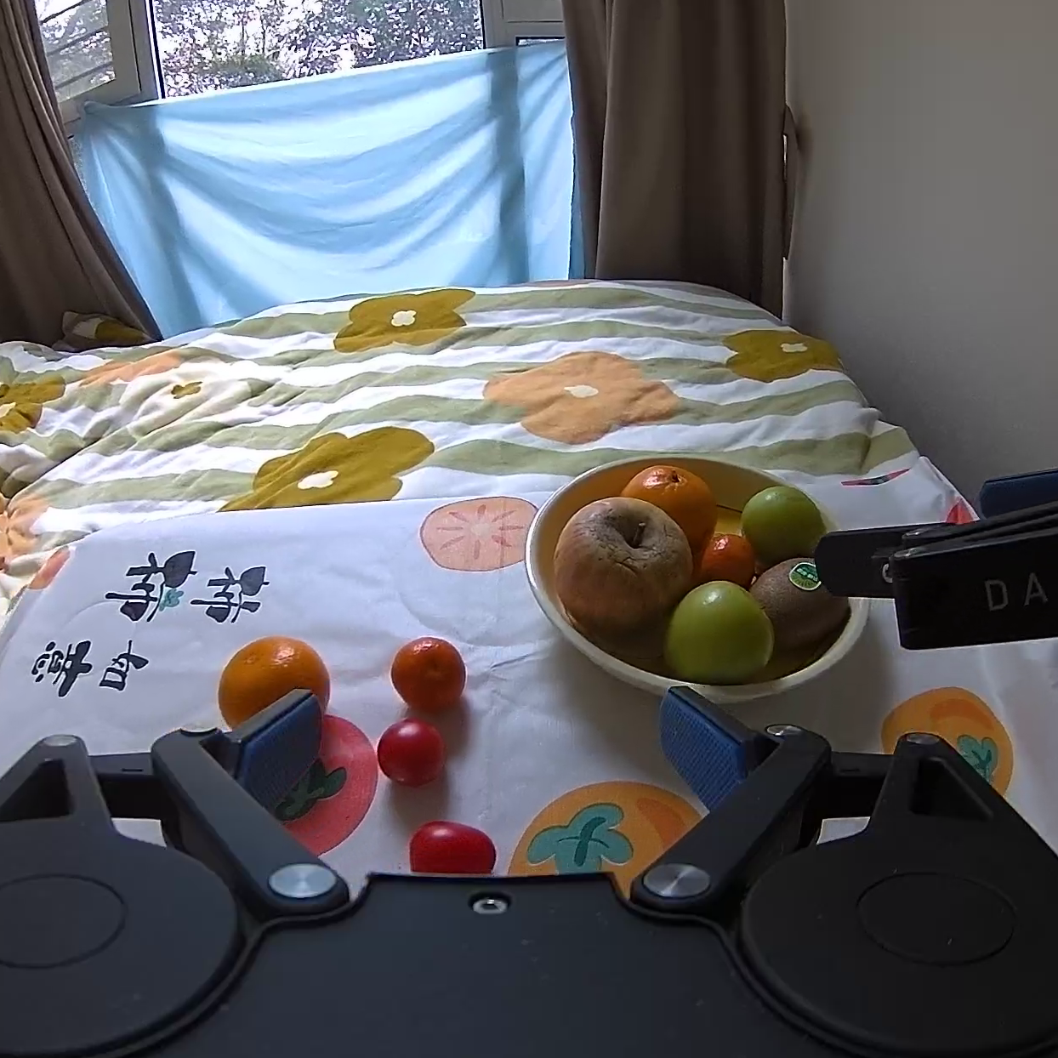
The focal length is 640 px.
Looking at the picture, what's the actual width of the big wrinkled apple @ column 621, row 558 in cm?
My estimate is 7.2 cm.

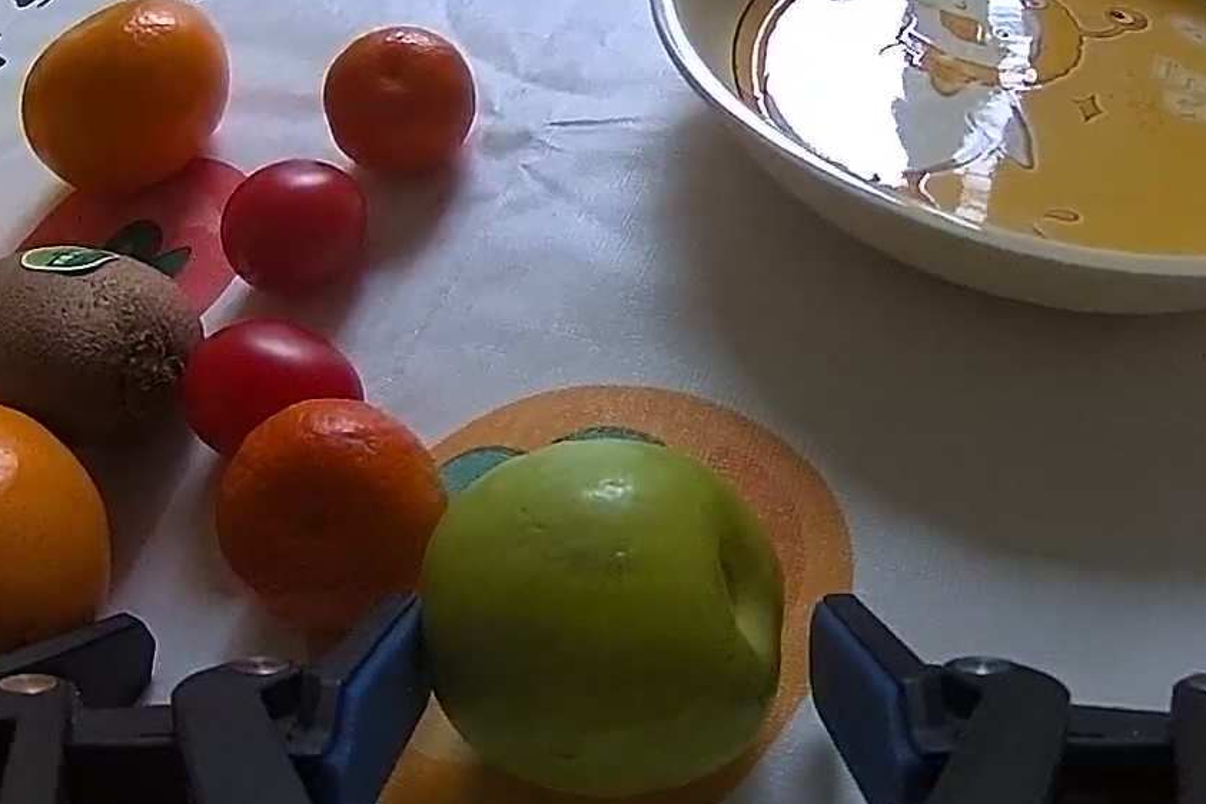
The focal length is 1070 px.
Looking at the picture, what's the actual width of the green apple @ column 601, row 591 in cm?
My estimate is 4.4 cm.

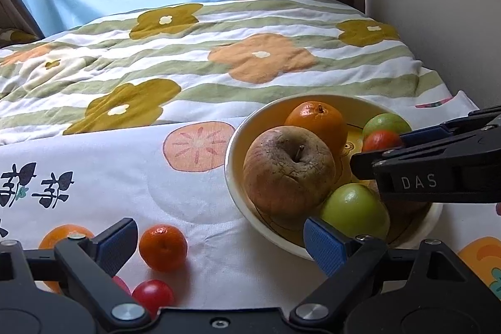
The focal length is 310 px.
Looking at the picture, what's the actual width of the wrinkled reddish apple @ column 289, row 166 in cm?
My estimate is 7.0 cm.

